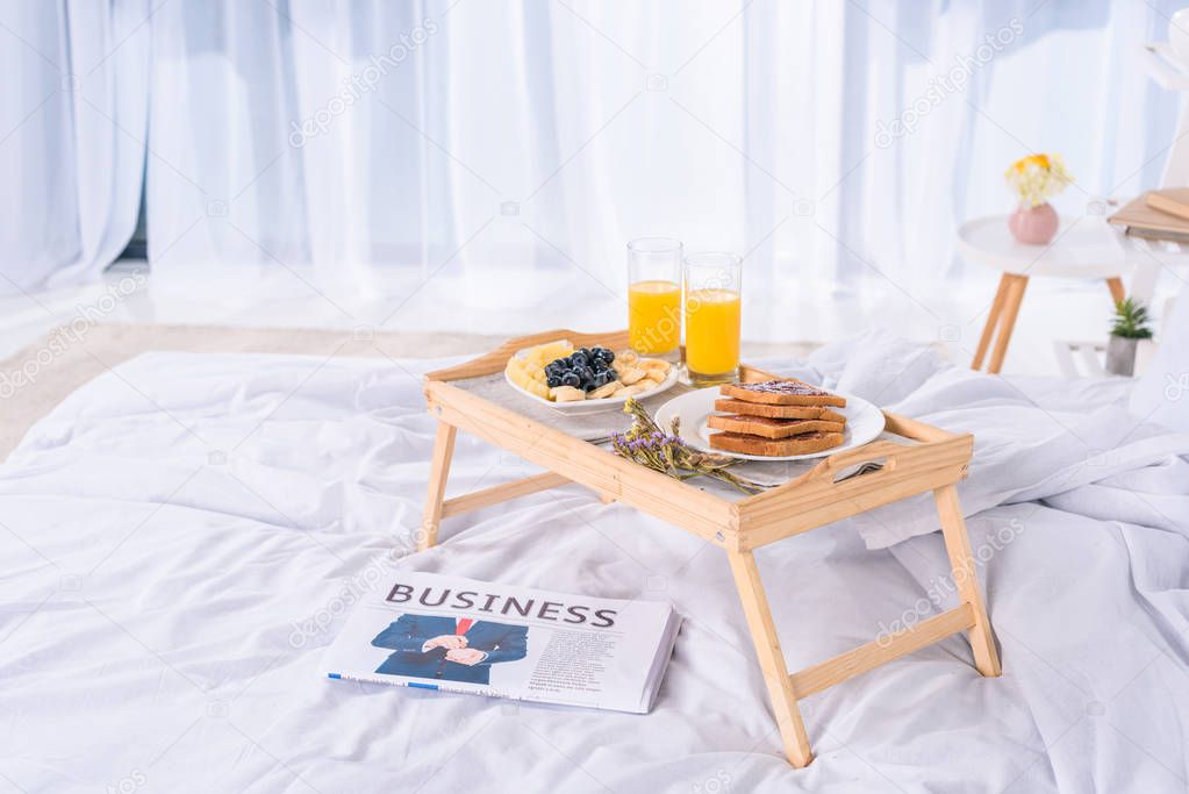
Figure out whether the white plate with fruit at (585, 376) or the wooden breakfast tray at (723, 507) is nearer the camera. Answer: The wooden breakfast tray.
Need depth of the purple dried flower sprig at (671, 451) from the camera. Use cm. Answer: Around 170 cm.
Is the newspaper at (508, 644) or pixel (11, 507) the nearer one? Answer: The newspaper at (508, 644).
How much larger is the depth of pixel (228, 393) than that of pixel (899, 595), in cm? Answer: Around 52 cm.
